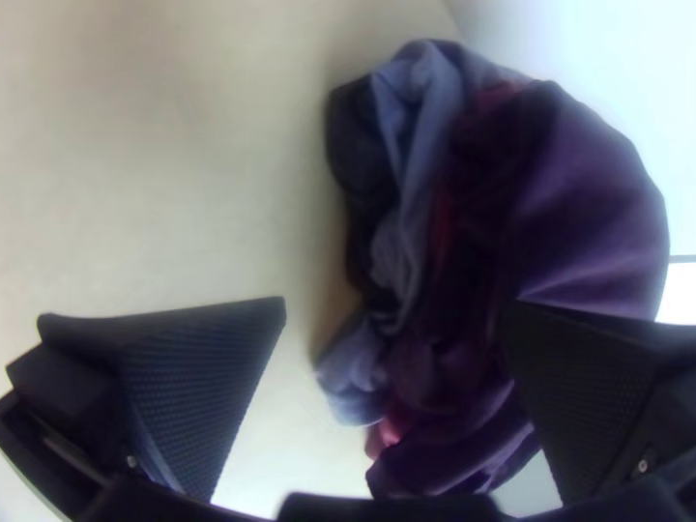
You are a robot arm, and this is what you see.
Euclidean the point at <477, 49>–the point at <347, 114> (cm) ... 35.3
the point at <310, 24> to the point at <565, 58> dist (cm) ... 35.9
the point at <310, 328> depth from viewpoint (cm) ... 17.5
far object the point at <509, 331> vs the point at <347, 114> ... point at <347, 114>
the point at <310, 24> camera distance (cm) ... 16.2
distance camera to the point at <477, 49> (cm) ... 37.6
